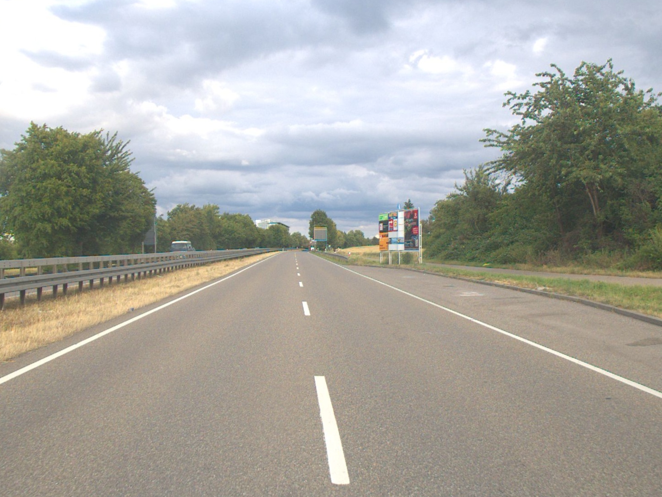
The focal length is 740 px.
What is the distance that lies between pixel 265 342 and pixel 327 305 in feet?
24.5

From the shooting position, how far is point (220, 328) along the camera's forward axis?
44.5 ft

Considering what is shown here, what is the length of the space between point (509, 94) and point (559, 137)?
3317 mm

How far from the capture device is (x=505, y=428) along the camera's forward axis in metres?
6.25

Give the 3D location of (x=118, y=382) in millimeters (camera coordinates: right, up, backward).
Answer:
(-2346, -1413, -8124)

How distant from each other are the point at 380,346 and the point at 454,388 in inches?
133

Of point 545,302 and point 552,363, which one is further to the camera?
point 545,302

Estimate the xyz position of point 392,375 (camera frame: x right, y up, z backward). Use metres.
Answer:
(0.72, -1.43, -8.67)

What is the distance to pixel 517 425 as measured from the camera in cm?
627

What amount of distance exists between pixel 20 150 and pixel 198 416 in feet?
189

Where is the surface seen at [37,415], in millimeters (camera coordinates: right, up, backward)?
(-2642, -1433, -6621)

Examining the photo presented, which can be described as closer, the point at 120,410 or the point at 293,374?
the point at 120,410

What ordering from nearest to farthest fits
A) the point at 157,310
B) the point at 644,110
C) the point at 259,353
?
1. the point at 259,353
2. the point at 157,310
3. the point at 644,110

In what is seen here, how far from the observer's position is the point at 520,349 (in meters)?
10.9

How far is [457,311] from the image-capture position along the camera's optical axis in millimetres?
17570

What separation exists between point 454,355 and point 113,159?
6224 cm

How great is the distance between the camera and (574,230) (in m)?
38.9

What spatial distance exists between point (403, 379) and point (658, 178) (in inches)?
1092

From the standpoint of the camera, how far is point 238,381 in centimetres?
828

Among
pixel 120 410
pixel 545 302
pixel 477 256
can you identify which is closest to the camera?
pixel 120 410

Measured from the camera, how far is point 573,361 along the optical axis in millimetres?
9686

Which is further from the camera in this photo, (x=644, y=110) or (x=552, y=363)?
(x=644, y=110)

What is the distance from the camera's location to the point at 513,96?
3741 cm
